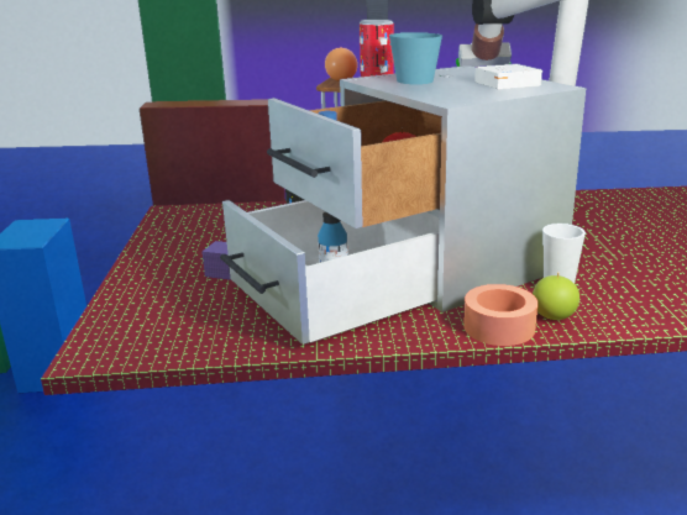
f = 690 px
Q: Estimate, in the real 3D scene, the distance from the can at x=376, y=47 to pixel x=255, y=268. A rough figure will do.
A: 0.52 metres
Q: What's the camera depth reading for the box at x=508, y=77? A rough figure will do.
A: 1.12 metres
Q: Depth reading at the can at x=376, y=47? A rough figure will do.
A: 1.32 metres
